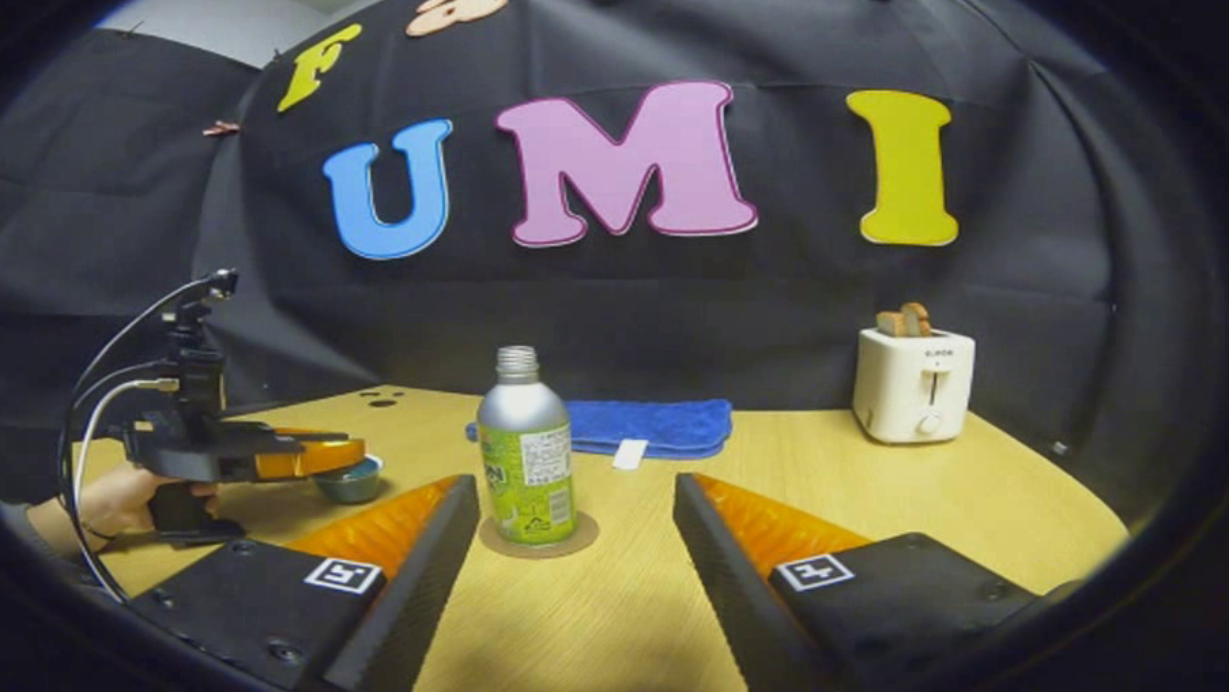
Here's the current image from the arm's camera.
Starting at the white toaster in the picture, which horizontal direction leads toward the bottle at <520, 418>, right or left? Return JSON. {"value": "left"}
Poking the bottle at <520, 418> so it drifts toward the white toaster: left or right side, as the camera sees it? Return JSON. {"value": "left"}
